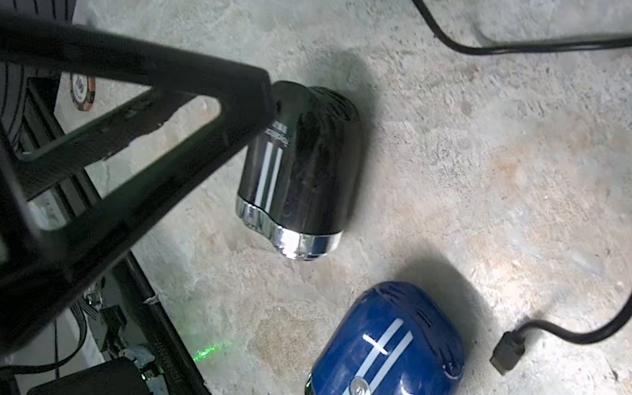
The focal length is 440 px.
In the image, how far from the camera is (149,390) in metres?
0.343

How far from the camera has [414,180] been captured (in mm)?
185

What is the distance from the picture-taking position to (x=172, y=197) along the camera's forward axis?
4.88 inches

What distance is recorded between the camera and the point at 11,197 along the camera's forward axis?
0.352ft

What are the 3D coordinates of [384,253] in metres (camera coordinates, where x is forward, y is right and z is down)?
(0.203, 0.032, 0.024)

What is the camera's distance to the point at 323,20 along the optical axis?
0.218m

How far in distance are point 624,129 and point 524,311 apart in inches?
2.77

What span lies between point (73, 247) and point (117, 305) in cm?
30.0

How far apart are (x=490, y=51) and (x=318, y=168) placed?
0.273 feet

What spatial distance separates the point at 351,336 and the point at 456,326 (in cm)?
4.3

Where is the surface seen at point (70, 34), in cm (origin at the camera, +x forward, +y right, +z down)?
(10.9, -4.8, -3.2)

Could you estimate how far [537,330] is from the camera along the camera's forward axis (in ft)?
0.488

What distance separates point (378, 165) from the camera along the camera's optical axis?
0.200 metres

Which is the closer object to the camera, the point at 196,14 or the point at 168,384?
the point at 196,14

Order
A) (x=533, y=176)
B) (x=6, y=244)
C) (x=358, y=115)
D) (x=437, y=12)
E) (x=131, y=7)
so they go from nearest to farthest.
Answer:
(x=6, y=244), (x=533, y=176), (x=437, y=12), (x=358, y=115), (x=131, y=7)

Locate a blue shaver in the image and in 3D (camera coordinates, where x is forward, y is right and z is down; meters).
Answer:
(387,371), at (0.168, 0.028, 0.061)

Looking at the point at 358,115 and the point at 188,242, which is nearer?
the point at 358,115

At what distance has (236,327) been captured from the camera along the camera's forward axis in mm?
300
